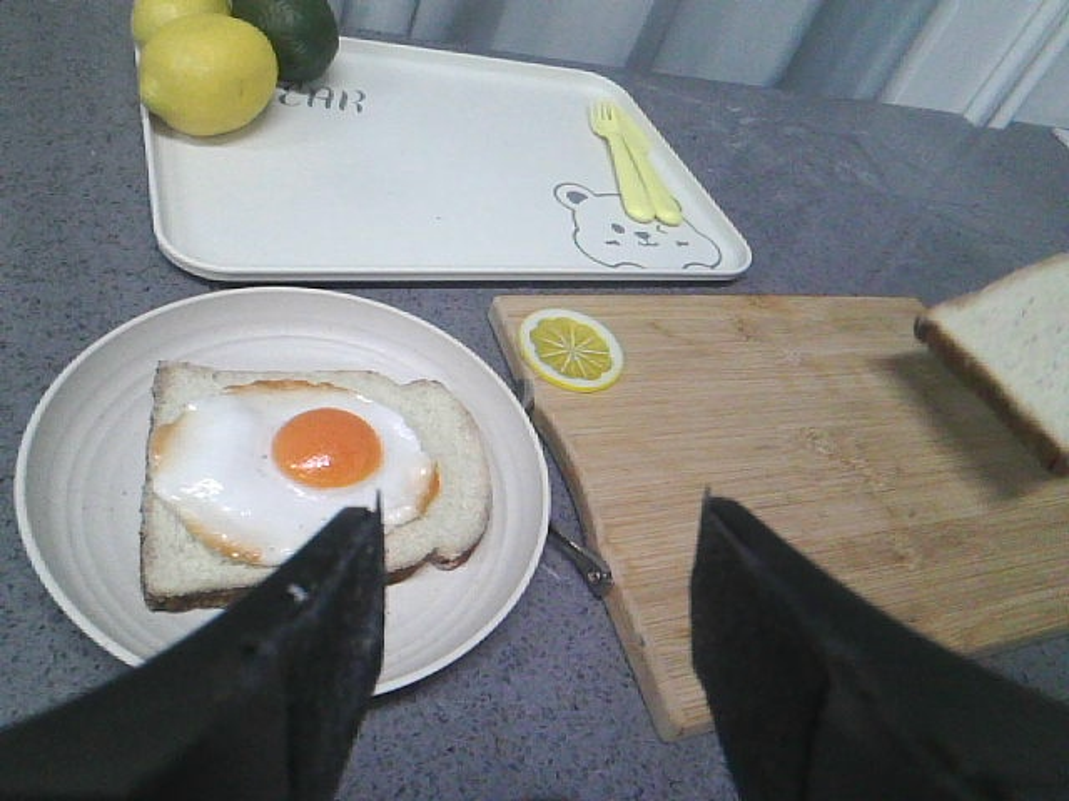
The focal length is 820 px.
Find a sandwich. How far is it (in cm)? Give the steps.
Location: (303, 476)
Edge pixels: (144, 486), (490, 486)
Apparent size = 490 - 144 = 346 px
Real size: about 13.2 cm
Distance from the camera = focal length * real size / apparent size = 820 * 13.2 / 346 = 31.3 cm
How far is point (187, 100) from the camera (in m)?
0.454
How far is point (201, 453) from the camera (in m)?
0.307
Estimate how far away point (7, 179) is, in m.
0.419
